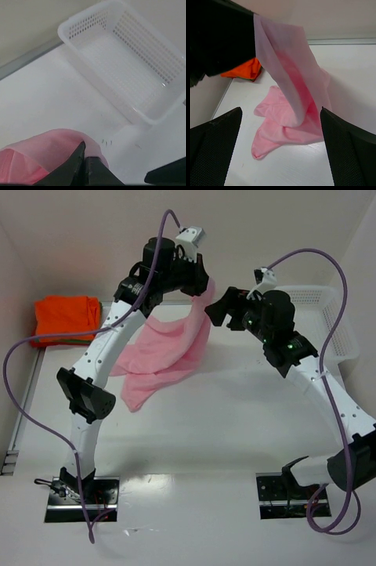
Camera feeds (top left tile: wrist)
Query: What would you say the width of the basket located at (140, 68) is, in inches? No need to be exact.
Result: Something like 10in.
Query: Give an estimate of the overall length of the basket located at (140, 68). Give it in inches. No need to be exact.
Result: Around 14in, longest side.
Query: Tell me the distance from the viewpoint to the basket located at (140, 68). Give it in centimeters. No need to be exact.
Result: Roughly 69cm from the viewpoint.
